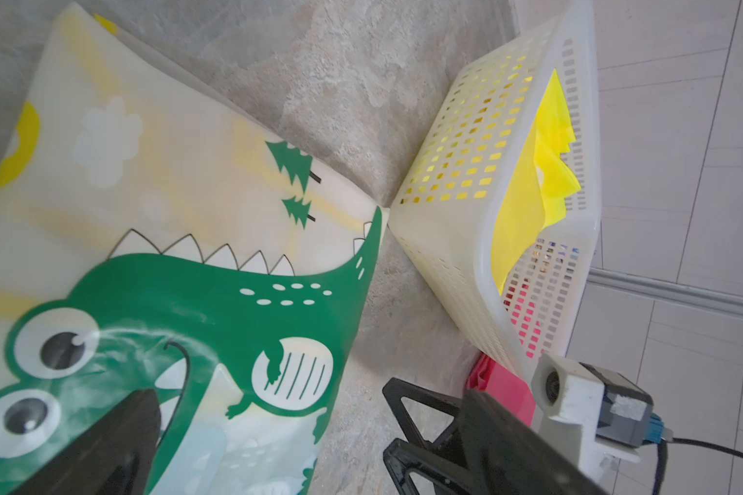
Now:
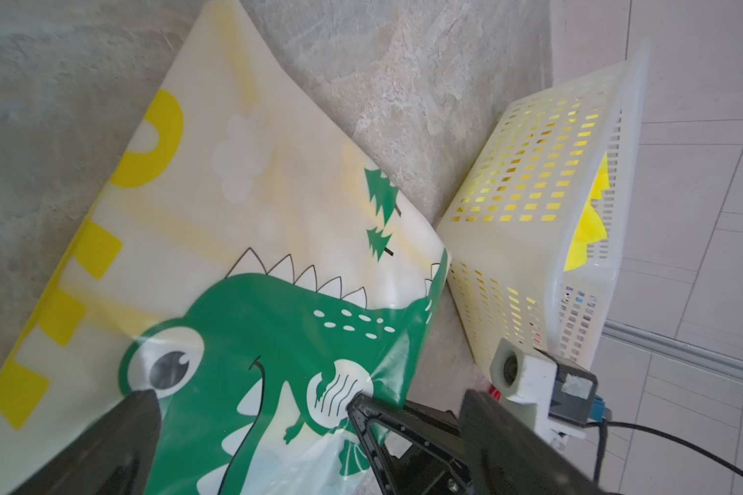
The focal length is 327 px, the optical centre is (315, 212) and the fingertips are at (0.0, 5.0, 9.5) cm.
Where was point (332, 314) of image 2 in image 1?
[263, 290]
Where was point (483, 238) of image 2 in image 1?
[428, 220]
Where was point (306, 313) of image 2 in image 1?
[229, 292]
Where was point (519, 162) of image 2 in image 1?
[461, 135]
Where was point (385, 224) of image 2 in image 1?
[303, 192]
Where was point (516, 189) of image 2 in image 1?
[456, 165]
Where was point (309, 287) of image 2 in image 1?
[227, 266]
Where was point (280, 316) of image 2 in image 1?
[192, 295]
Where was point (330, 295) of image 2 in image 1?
[255, 272]
